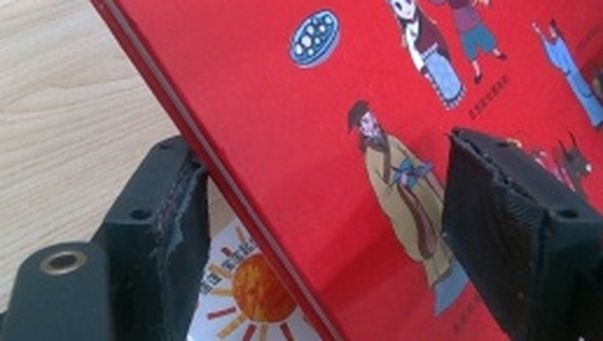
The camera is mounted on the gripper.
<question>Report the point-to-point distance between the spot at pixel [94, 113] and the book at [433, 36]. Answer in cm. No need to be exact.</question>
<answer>Approximately 15 cm</answer>
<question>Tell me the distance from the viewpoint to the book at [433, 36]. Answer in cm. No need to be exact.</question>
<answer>Approximately 10 cm</answer>
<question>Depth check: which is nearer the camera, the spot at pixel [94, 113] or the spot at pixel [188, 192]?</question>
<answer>The spot at pixel [188, 192]</answer>
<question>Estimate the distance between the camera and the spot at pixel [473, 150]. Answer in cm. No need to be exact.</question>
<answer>Approximately 9 cm</answer>
